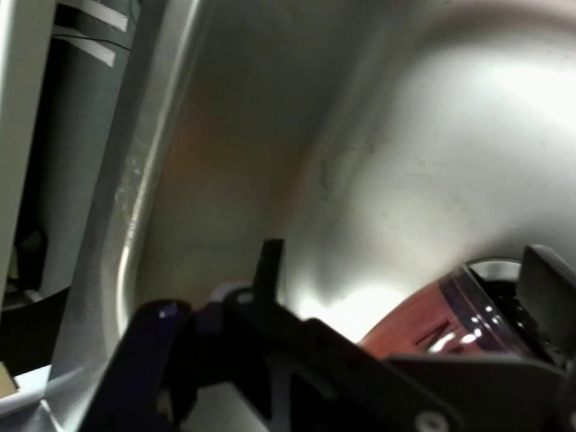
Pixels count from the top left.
Operator: depth from camera for the sink at (464, 150)
In centimetres, please. Round it.
Robot: 29 cm.
Operator: What's the z-distance of the spot at pixel (372, 384) from the camera, in centimetres? Round it.
Robot: 8 cm.
Operator: is the spot at pixel (393, 63) closer than 50 cm to the camera
Robot: Yes.
Operator: Is the spot at pixel (17, 284) less than 400 cm from the camera?
Robot: Yes.
